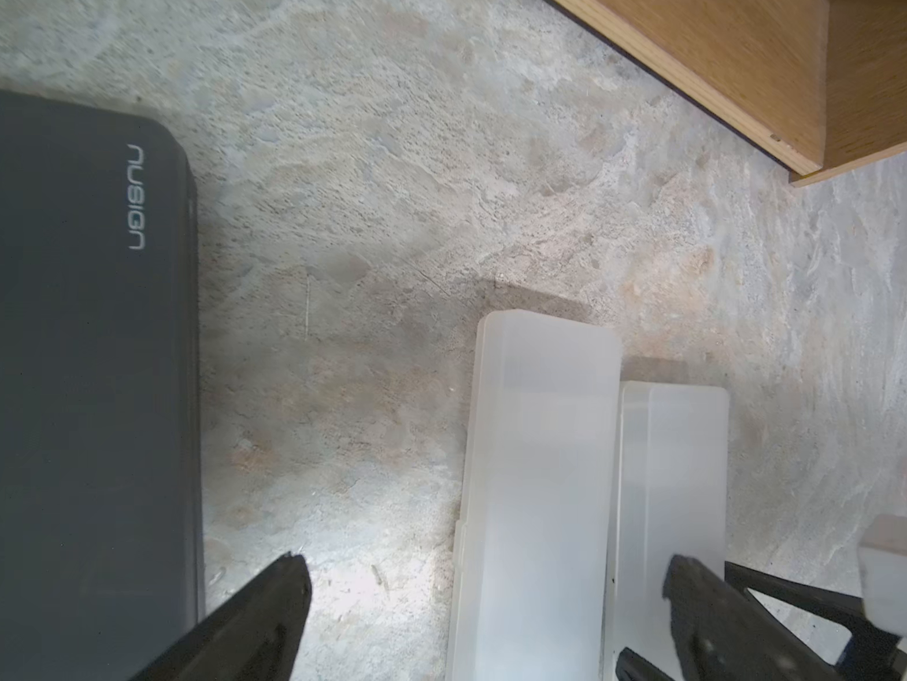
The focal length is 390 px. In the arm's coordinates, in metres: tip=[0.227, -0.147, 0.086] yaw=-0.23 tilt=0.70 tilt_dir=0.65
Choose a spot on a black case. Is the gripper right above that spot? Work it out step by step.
Black case: pixel (74, 381)
Going straight down, the gripper lands at: (405, 485)
Error right in the image ≈ -0.093 m
Error up in the image ≈ 0.043 m
Image right, in the arm's axes = (cos(yaw), sin(yaw)) = (cos(-0.23), sin(-0.23)) = (0.974, -0.228)
Image up, in the arm's axes = (-sin(yaw), cos(yaw)) = (0.228, 0.974)
Move = error right × image right + error up × image up = -0.093 × (0.974, -0.228) + 0.043 × (0.228, 0.974) = (-0.081, 0.063) m
New position = tip + move = (0.227, -0.147) + (-0.081, 0.063) = (0.146, -0.084) m
Length of the move = √((-0.081)² + 0.063²) = 0.103 m
Lined up (within 0.02 m)? 0.103 ≥ 0.02, so no
